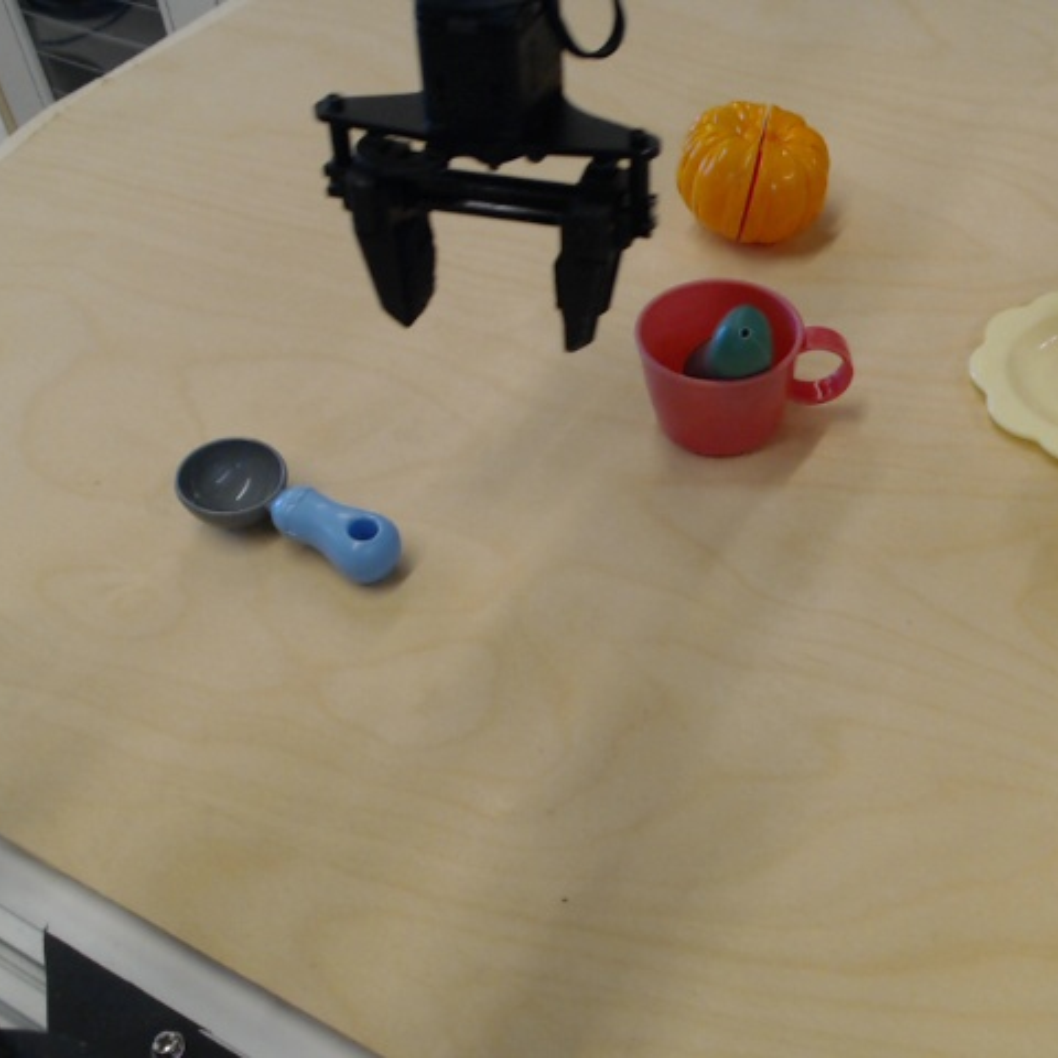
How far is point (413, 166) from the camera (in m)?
0.41
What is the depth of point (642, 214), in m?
0.39
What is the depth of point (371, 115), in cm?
38.9
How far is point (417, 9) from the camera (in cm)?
35.8
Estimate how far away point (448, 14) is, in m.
0.36
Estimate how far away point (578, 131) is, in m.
0.39
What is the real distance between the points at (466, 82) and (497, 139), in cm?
1.8
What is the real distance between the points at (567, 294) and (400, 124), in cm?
6.8
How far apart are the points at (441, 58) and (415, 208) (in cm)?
5.3
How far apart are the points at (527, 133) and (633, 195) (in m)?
0.03
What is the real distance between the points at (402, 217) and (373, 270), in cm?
1.9
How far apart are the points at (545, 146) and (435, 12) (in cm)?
4.6
